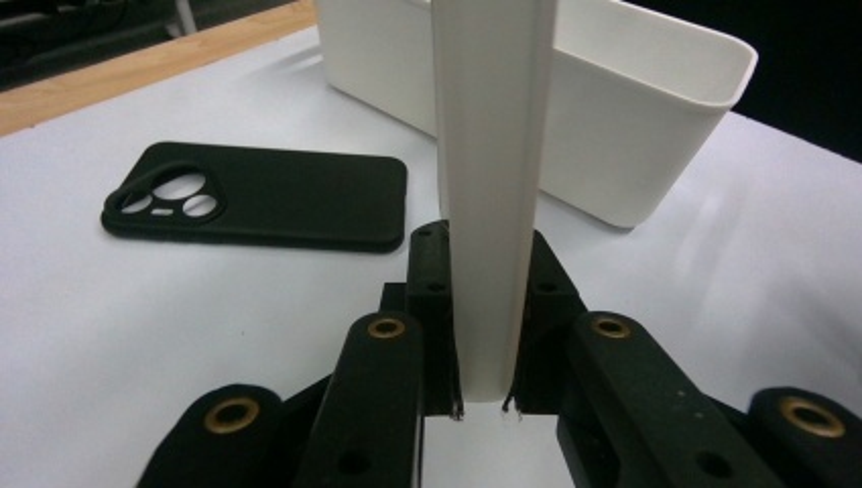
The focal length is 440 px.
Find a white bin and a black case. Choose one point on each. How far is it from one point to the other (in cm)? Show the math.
White bin: pixel (653, 133), depth ≈ 22.5 cm
Black case: pixel (257, 198), depth ≈ 25.5 cm
Offset across the image ≈ 21.7 cm
Depth offset = 25.5 - 22.5 = 3.0 cm
Total distance = sqrt(offset across the image^2 + depth offset^2) = sqrt(21.7^2 + 3.0^2) = 21.9 cm
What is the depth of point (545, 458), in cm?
18.5
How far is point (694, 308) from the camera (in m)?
0.25
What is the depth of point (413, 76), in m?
0.30
